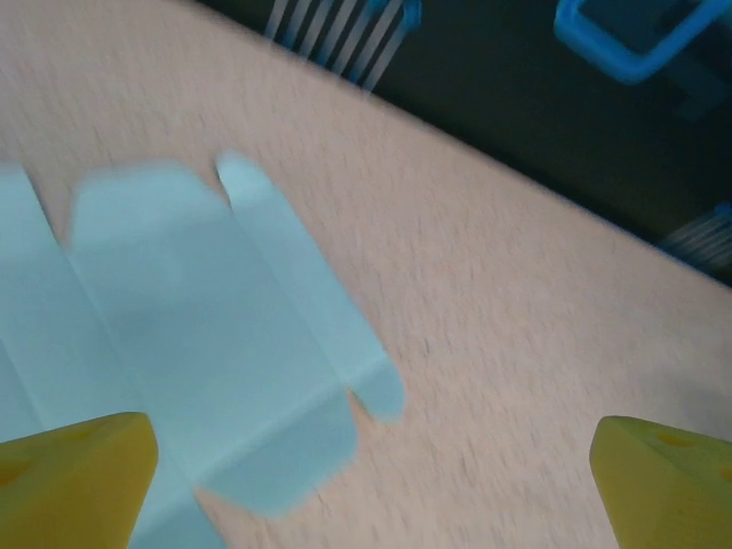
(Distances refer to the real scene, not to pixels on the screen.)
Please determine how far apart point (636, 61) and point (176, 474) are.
Estimated: 535 mm.
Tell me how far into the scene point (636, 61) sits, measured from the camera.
Point (636, 61) sits about 447 mm away.
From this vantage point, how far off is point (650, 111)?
Its depth is about 491 mm.
